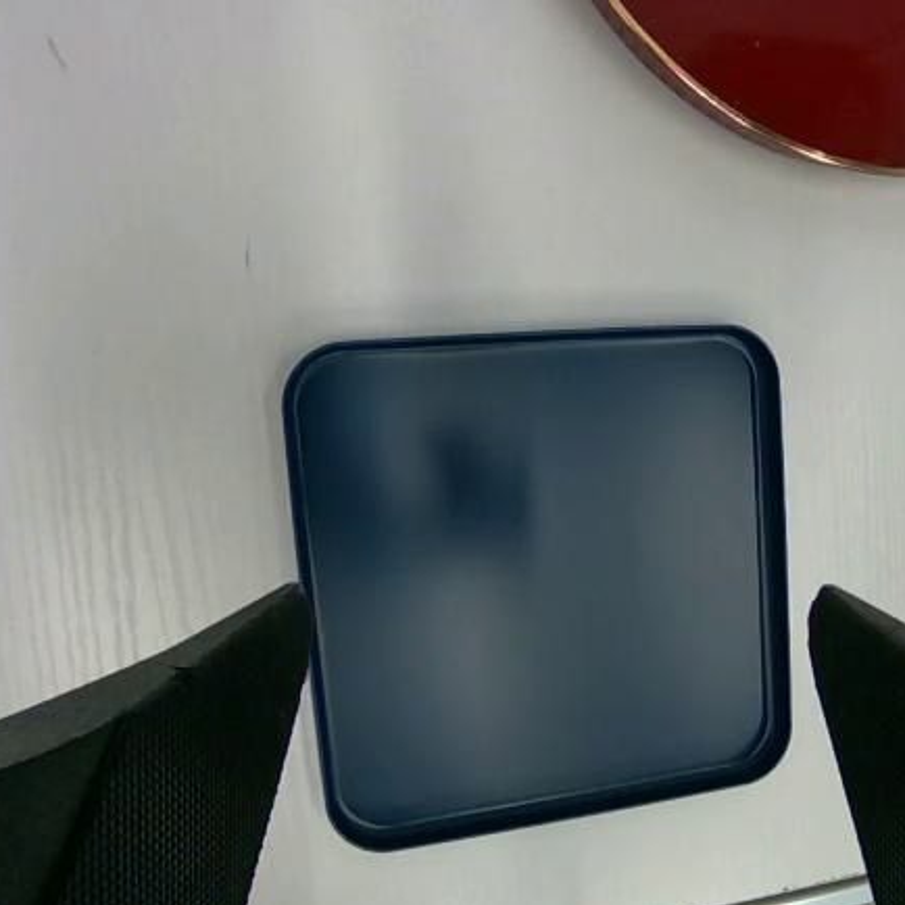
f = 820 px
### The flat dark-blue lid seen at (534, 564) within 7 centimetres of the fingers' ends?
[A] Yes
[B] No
[B] No

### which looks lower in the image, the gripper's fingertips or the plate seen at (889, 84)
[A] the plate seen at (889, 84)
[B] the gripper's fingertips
[B] the gripper's fingertips

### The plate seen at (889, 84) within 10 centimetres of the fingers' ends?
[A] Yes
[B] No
[B] No

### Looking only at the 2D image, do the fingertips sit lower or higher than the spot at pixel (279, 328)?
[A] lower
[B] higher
[A] lower

